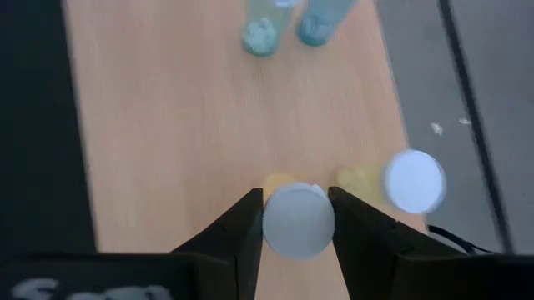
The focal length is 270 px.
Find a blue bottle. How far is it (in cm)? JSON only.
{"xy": [327, 12], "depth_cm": 15.0}
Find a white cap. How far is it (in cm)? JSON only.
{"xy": [299, 223], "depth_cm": 10.6}
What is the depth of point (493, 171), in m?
1.303
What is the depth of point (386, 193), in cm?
11.3
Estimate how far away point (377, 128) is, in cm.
18.0
